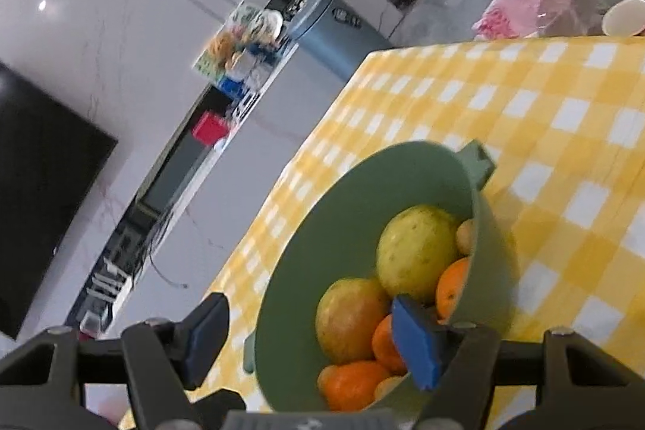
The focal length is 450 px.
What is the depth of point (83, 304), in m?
1.99
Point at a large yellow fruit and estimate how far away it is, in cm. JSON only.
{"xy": [417, 243], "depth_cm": 27.9}
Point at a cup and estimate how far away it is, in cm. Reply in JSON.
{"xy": [632, 18], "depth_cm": 43.1}
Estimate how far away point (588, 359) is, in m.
0.07
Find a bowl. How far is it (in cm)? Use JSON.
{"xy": [334, 243], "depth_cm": 35.5}
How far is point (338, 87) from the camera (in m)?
1.85
